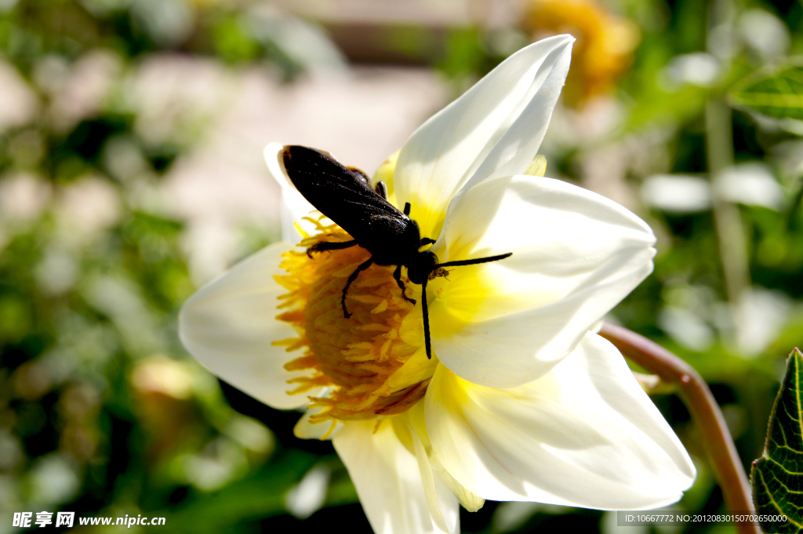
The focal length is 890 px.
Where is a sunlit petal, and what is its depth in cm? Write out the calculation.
Location: (532, 279)
Opposite edges: (437, 356), (615, 203)
Apparent span = √((615 - 437)² + (356 - 203)²) = 235 px
Physical span ≈ 2.3 cm
Distance from the camera = focal length · physical span / apparent span = 890 · 2.3 / 235 = 8.7 cm
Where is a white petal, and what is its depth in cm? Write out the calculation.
Location: (561, 437)
Opposite edges: (428, 420), (686, 454)
Apparent span = √((686 - 428)² + (454 - 420)²) = 260 px
Physical span ≈ 2.6 cm
Distance from the camera = focal length · physical span / apparent span = 890 · 2.6 / 260 = 8.9 cm
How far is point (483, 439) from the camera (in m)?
0.092
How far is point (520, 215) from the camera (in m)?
0.090
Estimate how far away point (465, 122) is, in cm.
9.8
